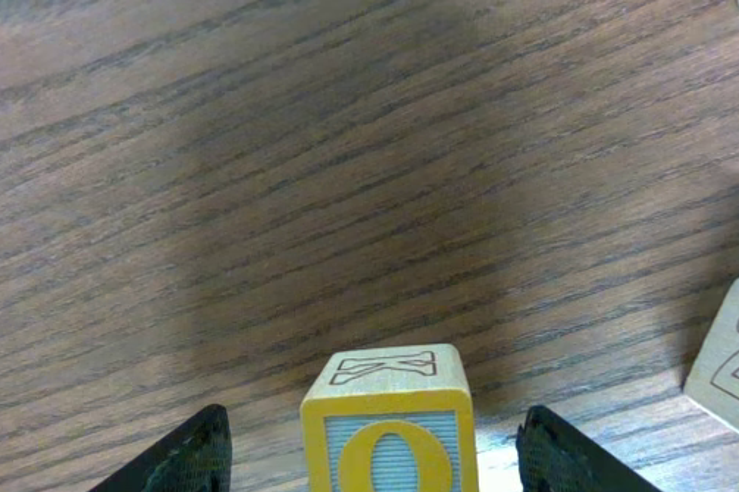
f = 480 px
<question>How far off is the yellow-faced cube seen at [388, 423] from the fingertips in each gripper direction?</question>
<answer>Right: 0.4 centimetres / up: 1.3 centimetres / back: 1.1 centimetres</answer>
